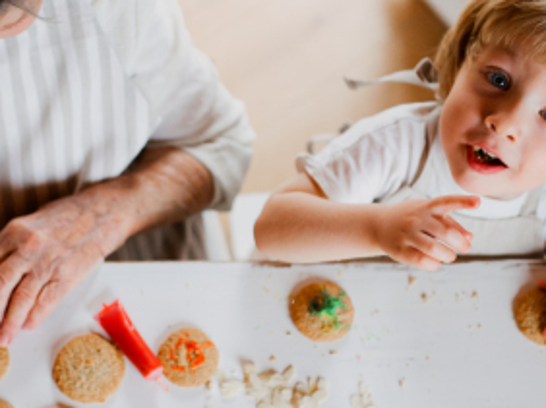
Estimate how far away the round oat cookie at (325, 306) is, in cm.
97.4
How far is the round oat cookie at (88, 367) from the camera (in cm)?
93.4
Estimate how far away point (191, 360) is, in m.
0.944
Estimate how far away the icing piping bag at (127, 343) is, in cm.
94.7
